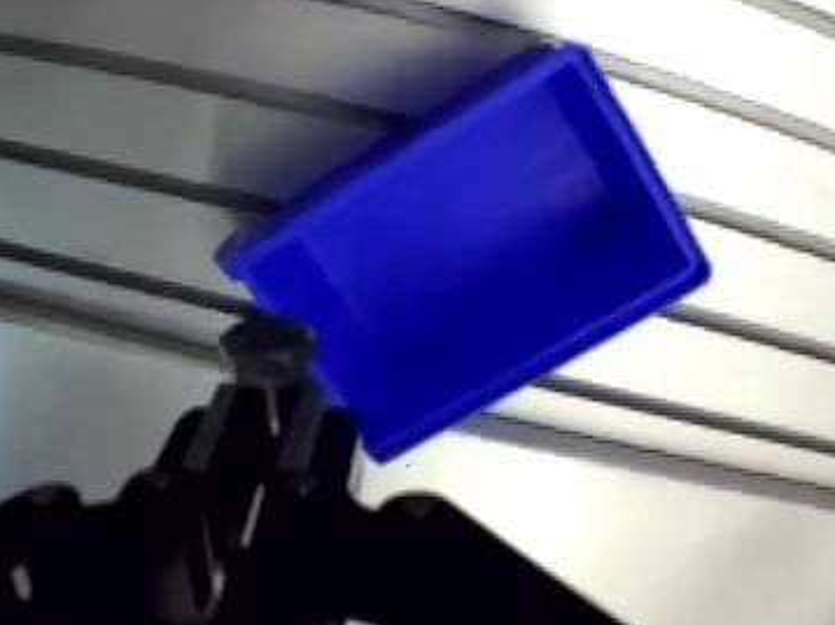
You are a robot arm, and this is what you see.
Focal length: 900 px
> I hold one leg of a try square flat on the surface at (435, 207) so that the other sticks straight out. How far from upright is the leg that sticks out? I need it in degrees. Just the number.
2
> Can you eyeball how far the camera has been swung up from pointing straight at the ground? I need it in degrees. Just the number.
20
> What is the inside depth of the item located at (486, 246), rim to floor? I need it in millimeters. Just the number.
71
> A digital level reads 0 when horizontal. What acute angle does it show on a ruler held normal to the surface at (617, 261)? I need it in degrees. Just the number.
4
